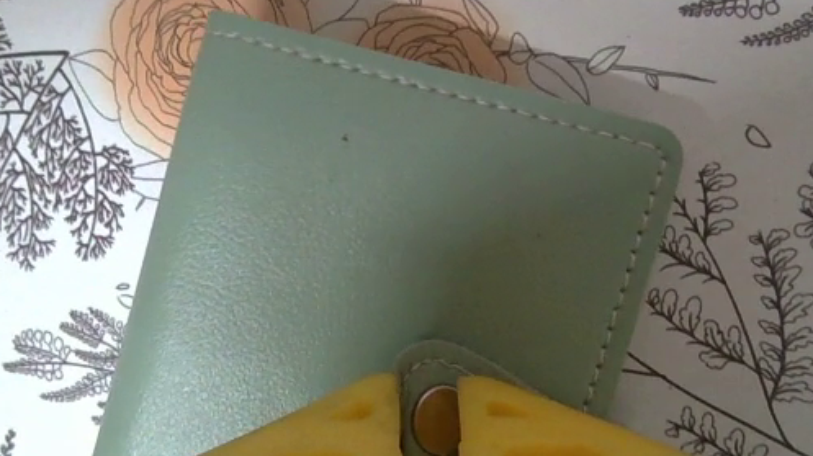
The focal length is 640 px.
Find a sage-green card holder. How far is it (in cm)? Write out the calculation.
Pixel: (363, 205)
Edges: (140, 281), (607, 403)
Size in the image = √((607 − 140)² + (403 − 281)²) = 483 px
Real size ≈ 7.3 cm
Distance from the camera = focal length × real size / size in the image = 640 × 7.3 / 483 = 9.7 cm
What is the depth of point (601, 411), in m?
0.092
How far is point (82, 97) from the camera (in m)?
0.122
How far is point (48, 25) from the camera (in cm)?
12.3
